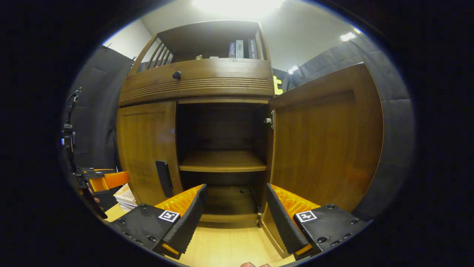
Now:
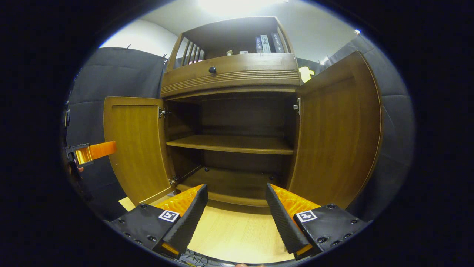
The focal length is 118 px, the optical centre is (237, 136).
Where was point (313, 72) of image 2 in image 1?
[280, 81]
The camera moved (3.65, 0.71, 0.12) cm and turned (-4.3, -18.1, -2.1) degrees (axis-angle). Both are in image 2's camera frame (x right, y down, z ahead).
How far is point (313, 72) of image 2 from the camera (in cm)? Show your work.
Match in image 1: (280, 81)
Lens distortion: too large to triangulate
Depth ≈ 82.3 cm
